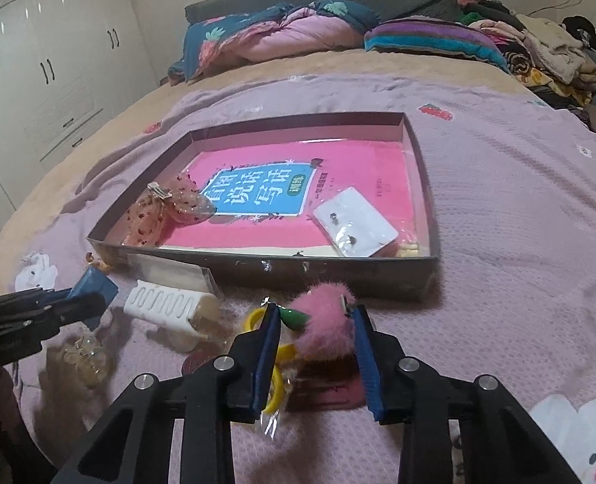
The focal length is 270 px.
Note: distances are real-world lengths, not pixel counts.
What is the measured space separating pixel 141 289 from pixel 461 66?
1.045 meters

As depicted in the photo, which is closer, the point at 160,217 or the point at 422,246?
the point at 422,246

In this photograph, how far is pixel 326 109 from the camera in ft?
1.291

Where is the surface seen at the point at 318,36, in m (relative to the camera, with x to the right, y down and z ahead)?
(0.078, -0.949, 0.976)

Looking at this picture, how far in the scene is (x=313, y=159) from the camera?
0.962 feet

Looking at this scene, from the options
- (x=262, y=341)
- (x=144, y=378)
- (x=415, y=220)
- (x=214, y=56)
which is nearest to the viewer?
(x=144, y=378)

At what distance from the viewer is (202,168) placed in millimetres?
334

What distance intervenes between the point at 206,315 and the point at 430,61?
101.2cm

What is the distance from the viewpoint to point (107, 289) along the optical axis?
0.166m

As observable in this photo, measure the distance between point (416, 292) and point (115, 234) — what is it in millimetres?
294

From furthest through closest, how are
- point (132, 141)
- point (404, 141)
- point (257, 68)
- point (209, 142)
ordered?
point (257, 68) > point (132, 141) > point (209, 142) > point (404, 141)

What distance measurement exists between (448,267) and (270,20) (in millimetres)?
1368

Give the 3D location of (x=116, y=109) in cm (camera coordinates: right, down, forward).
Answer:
(-172.7, -123.5, 188.0)

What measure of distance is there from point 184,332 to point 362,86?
53.0 cm

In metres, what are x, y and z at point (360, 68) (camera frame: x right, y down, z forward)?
(0.173, -0.505, 0.648)

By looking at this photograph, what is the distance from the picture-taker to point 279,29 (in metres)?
1.008

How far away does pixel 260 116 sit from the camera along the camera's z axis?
413 millimetres

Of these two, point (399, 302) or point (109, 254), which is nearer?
point (399, 302)

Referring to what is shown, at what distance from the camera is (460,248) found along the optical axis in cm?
17.1

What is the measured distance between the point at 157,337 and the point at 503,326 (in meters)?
0.236

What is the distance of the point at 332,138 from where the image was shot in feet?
1.045

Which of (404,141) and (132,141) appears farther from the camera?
(132,141)

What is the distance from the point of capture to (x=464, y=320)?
13.5 centimetres
